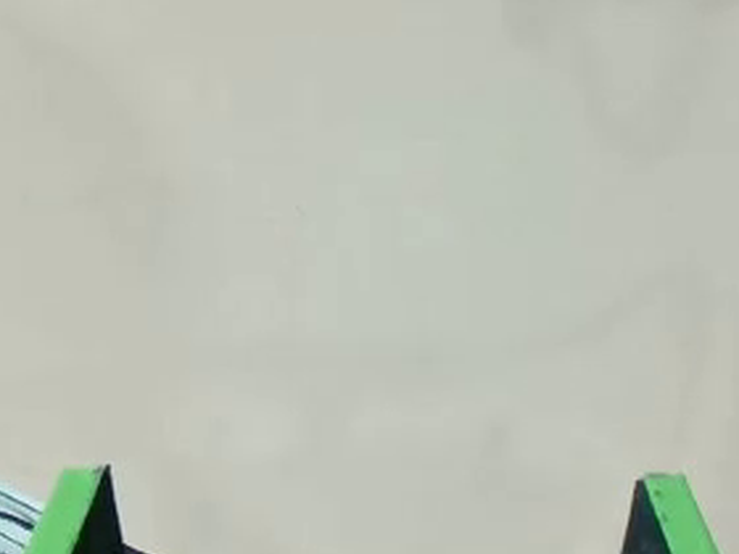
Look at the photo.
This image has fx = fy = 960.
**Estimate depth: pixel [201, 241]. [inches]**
13.0 in.

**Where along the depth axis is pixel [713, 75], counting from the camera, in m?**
0.227 m.

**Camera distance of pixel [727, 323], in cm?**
25.6 cm.

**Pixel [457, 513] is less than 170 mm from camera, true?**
No.

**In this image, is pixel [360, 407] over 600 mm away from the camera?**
No.

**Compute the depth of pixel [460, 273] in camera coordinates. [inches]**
11.3 in.

